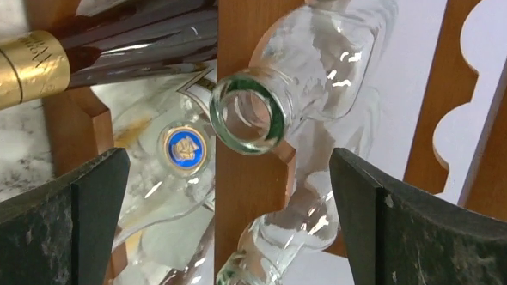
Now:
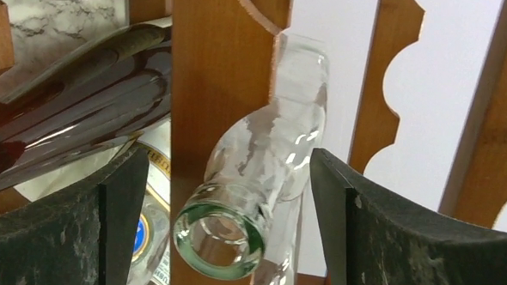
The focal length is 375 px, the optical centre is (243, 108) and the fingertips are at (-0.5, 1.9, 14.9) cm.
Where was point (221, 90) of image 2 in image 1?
out of view
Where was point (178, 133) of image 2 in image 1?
[224, 33]
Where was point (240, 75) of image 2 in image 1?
out of view
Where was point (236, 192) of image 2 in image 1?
[266, 75]
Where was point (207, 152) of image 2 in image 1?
[249, 54]
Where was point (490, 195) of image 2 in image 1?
out of view
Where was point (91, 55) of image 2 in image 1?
out of view
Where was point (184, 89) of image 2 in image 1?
out of view
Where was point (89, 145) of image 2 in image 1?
[160, 64]
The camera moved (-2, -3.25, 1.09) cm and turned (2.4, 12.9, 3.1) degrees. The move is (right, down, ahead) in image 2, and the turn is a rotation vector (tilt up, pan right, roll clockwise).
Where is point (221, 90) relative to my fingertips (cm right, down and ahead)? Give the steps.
In image 1: out of view, so can't triangulate
Estimated depth ≈ 13.4 cm
Right of the camera = (x − centre x) × depth ÷ focal length = (221 − 243) × 13.4 ÷ 375 = -0.8 cm
Down from the camera = (y − centre y) × depth ÷ focal length = (90 − 108) × 13.4 ÷ 375 = -0.6 cm
Offset = (right, down, depth) − fingertips = (-0.8, -0.6, 13.4) − (-0.5, 1.9, 14.9) = (-0.3, -2.5, -1.5) cm
Between the fingers? no
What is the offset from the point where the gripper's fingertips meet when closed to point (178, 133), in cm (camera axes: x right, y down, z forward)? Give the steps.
In image 1: (224, 33)
Lens distortion: small
With the camera's turn undone = (224, 33) rotated by (-2.4, -12.9, -3.1) degrees = (134, 50)
Shift in y = 50 − 133 = -83 px
Pixels from centre = 50 − 108 = -58 px
Depth = (focal length × move down − pixels from centre × move ahead) ÷ shift = (375 × (-3.25) − (-58) × 1.09) ÷ (-83) = (-1218.75 − (-63.22)) ÷ (-83) = -1155.53 ÷ (-83) = 13.9 cm
Right of the camera = (x − centre x) × depth ÷ focal length = (178 − 243) × 13.9 ÷ 375 = -2.4 cm
Down from the camera = (y − centre y) × depth ÷ focal length = (133 − 108) × 13.9 ÷ 375 = 0.9 cm
Offset = (right, down, depth) − fingertips = (-2.4, 0.9, 13.9) − (-0.5, 1.9, 14.9) = (-1.9, -1.0, -1.0) cm
Between the fingers? maybe
